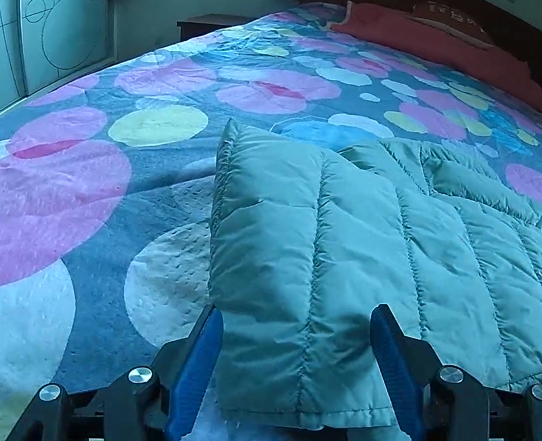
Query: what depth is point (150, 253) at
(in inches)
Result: 7.3 inches.
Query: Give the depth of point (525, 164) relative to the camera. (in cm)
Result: 41.0 centimeters.
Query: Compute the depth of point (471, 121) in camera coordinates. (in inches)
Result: 20.0 inches.
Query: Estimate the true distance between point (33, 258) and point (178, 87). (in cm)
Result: 30.8 centimeters.
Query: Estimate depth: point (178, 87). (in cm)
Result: 39.8 centimeters.
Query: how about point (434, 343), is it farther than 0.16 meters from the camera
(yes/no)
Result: No.
